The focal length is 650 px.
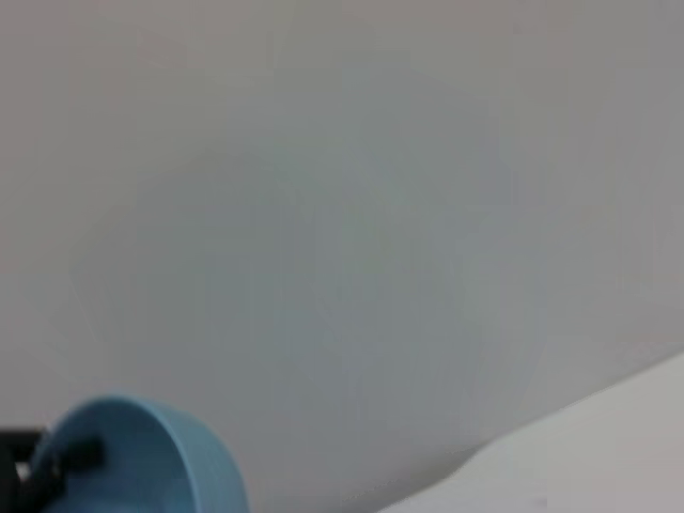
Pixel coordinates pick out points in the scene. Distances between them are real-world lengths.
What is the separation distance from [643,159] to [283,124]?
0.26 meters

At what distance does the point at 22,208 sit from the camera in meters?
0.49

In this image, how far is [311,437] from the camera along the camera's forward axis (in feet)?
1.82

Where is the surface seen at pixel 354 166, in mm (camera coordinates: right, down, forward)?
(4, -67, 473)

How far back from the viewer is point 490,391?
0.54 m

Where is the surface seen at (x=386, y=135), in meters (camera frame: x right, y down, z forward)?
(0.027, -0.088, 0.464)

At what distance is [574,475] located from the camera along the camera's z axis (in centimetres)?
50.0

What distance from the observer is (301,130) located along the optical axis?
46.5cm

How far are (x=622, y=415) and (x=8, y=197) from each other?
501mm

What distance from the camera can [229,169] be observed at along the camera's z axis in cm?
47.6

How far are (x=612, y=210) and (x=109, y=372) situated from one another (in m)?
0.42

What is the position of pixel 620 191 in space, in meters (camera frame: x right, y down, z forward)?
(0.197, -0.048, 0.474)

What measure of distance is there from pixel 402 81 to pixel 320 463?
32.8 centimetres

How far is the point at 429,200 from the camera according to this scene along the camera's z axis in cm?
48.1

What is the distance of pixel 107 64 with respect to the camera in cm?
45.4

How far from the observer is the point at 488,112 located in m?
0.46

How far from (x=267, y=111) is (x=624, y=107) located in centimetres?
24.8

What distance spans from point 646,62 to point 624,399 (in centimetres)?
26.0
